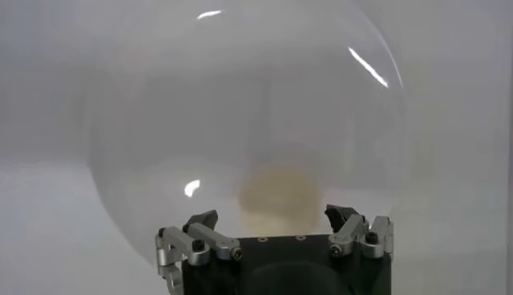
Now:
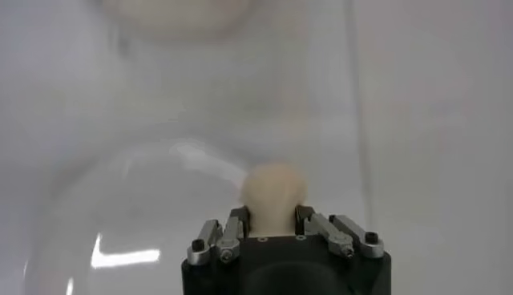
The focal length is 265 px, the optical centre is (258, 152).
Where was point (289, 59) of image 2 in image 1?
out of view
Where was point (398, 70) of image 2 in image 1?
out of view
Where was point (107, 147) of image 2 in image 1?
out of view
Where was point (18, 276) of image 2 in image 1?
[84, 139]
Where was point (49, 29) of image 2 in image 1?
out of view
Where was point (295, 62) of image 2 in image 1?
out of view
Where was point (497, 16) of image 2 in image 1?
out of view
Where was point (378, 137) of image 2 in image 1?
out of view
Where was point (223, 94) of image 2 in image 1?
out of view
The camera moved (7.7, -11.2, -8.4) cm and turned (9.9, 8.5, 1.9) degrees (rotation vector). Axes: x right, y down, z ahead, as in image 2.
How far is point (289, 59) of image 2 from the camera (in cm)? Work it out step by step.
In image 1: out of view, so can't triangulate
Estimated depth ~ 45.7 cm
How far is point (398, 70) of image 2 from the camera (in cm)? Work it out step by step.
In image 1: out of view, so can't triangulate
Estimated depth ~ 52.5 cm
